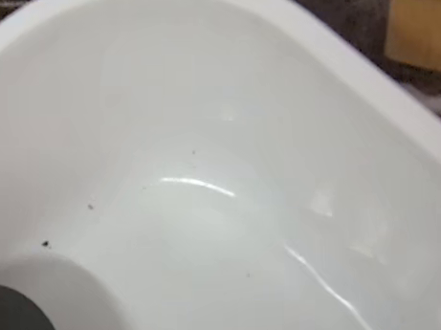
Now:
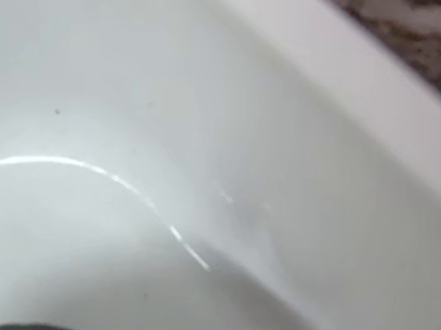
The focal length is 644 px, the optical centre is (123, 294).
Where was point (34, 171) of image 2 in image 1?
[173, 191]
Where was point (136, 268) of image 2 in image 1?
[241, 256]
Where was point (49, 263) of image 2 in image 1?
[181, 251]
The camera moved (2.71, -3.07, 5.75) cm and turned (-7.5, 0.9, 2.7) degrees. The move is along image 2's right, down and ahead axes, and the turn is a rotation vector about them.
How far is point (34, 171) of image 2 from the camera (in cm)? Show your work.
Match in image 1: (173, 191)
Lens distortion: small, but non-square pixels can throw off triangulation
Depth by eye ≈ 12.6 cm
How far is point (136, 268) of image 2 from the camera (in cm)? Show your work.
Match in image 1: (241, 256)
Lens distortion: small
Corrected for the turn = (241, 256) rotated by (7.5, -0.9, -2.7) degrees = (229, 165)
Parallax in y = 165 - 268 = -103 px
Pixels from centre = 165 - 294 = -129 px
Depth = (focal length × move down - pixels from centre × move ahead) / parallax = (644 × (-3.07) - (-129) × 5.75) / (-103) = (-1977.08 - (-741.75)) / (-103) = -1235.33 / (-103) = 12.0 cm
